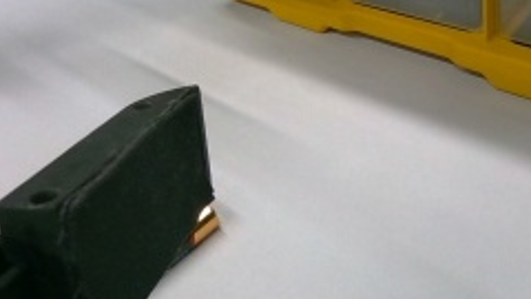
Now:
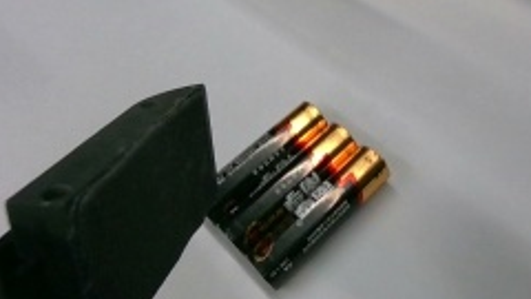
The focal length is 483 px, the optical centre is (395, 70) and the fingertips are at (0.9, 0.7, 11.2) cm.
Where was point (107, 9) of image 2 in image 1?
[39, 131]
